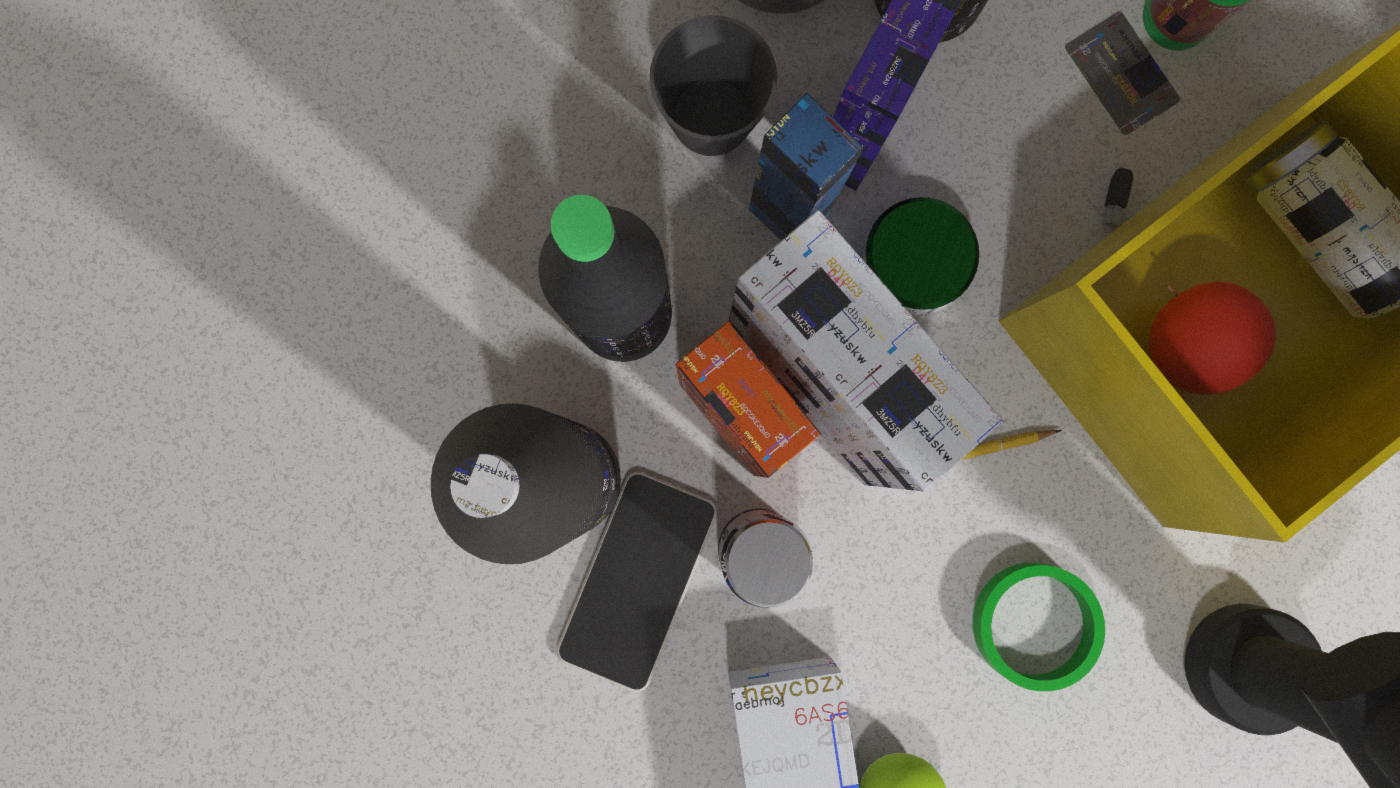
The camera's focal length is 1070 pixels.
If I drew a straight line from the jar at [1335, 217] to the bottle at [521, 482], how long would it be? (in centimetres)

Approx. 61.6 centimetres.

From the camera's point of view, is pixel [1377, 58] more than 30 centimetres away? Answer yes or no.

Yes.

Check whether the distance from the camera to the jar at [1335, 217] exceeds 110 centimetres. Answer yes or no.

No.

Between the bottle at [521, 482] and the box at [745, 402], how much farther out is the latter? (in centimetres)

Approx. 12.0 centimetres.

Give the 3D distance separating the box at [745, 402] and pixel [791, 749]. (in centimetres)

Approx. 26.4 centimetres.

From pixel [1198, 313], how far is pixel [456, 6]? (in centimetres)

Approx. 60.2 centimetres.

